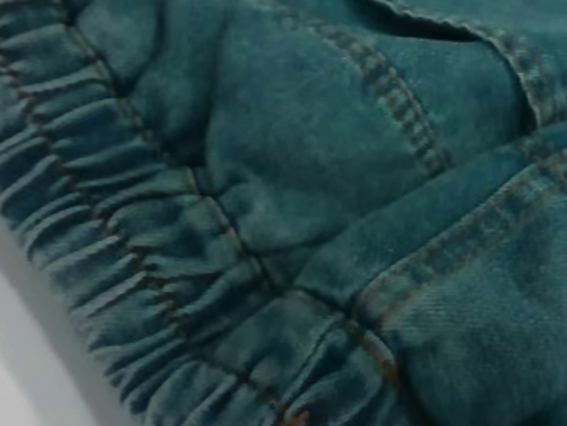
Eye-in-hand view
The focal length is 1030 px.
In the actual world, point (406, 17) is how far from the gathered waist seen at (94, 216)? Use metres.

Roughly 0.115m

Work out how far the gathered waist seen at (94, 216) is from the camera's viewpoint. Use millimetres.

Roughly 249mm

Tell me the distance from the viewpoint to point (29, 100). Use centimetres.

Roughly 25.5cm

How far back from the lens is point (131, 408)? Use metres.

Roughly 0.235m

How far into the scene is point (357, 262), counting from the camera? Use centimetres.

Roughly 25.0cm

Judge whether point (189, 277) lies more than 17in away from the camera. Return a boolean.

False

